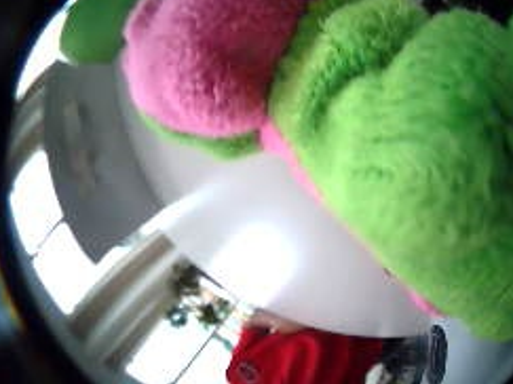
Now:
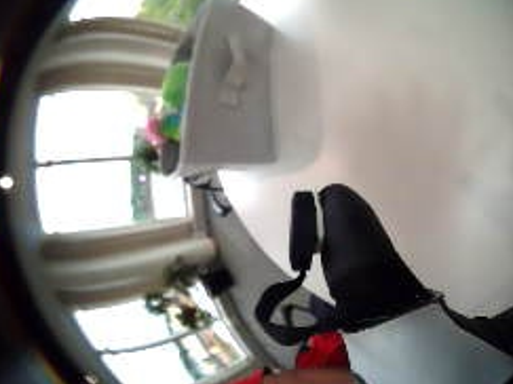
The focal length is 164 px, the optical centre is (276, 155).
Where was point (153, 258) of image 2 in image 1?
[151, 276]
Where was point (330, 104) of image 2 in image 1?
[170, 157]
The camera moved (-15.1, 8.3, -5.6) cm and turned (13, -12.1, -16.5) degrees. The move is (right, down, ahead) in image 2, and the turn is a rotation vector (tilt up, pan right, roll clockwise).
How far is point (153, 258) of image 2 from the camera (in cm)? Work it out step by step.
Same point in image 1: (151, 276)
Lens distortion: too large to triangulate
Estimated depth ~ 130.8 cm
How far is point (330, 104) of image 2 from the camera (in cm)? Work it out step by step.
Same point in image 1: (170, 157)
Lens distortion: too large to triangulate
Estimated depth ~ 21.9 cm
